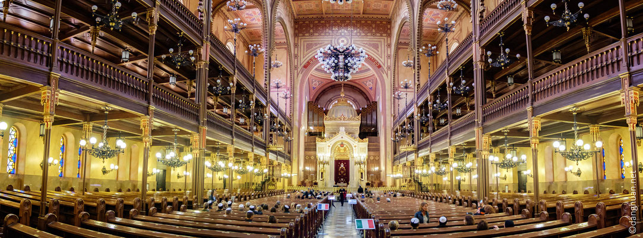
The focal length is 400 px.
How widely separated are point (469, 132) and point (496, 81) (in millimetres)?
4439

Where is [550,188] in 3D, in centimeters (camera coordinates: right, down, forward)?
(1485, 448, 2572)

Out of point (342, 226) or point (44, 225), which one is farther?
point (342, 226)

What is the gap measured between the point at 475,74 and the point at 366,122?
35264 mm

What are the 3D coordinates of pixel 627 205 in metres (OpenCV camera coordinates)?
(6.79, 1.91, 8.80)

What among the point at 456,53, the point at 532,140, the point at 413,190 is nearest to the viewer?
the point at 532,140

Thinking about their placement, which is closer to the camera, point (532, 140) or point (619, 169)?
point (532, 140)

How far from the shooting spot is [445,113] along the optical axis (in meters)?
34.9

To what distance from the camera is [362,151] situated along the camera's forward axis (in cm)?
4781

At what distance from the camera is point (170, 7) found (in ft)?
52.4

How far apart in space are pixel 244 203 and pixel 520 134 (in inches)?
536

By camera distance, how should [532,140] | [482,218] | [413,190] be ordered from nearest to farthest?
[482,218] < [532,140] < [413,190]

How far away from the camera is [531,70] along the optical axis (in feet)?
49.2

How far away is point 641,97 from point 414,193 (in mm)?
17926

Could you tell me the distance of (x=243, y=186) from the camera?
143 ft

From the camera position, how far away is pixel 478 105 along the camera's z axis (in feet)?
63.7

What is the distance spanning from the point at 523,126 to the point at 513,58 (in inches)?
158

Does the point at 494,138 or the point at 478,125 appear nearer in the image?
the point at 478,125

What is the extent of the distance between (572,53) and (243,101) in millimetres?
19423

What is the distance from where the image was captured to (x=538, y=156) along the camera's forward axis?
26.9m

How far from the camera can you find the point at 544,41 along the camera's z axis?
18703 millimetres

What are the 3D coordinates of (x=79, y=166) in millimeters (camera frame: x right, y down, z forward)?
(-13496, 2630, 22109)

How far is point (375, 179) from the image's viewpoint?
154 feet
